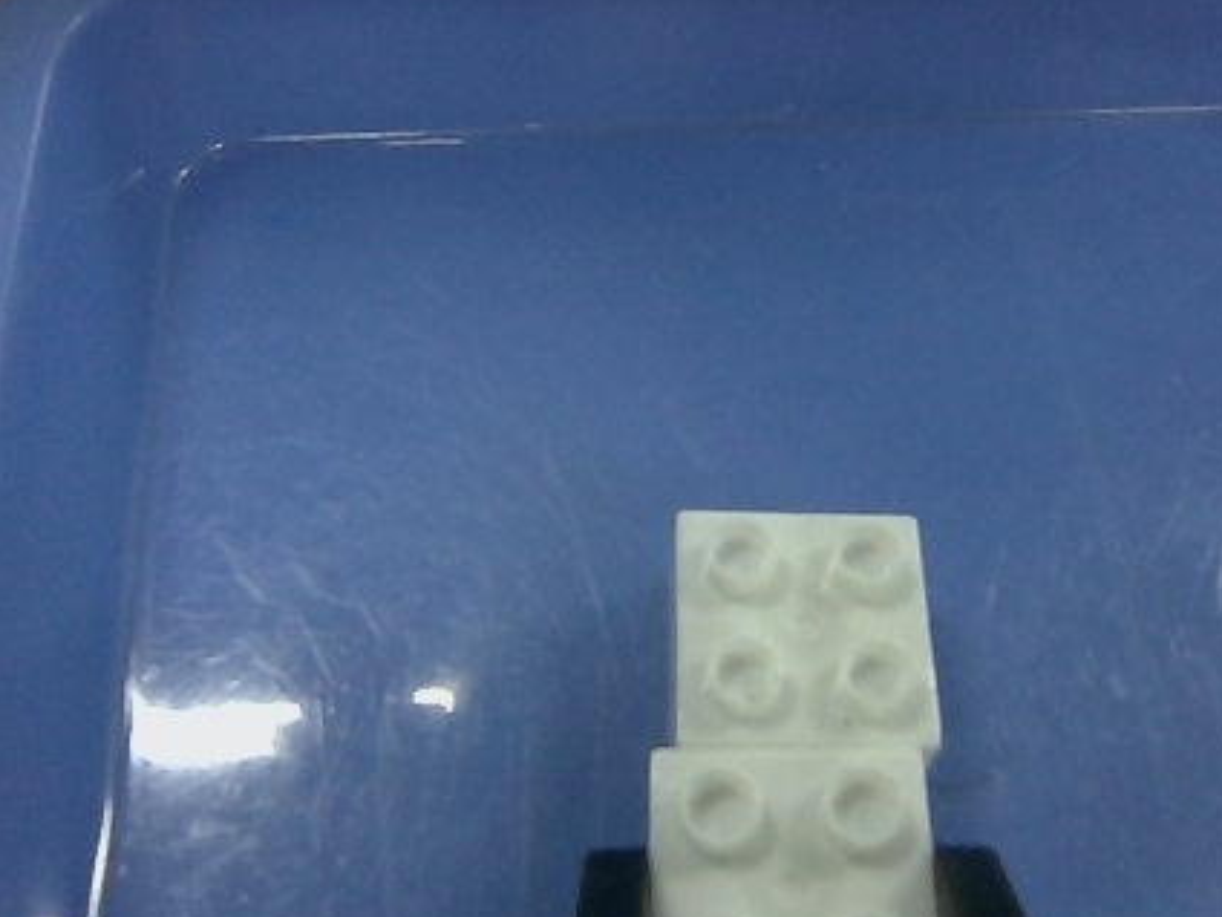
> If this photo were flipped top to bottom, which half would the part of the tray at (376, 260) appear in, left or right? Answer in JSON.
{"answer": "left"}
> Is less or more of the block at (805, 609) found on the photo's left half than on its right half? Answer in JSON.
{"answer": "less"}
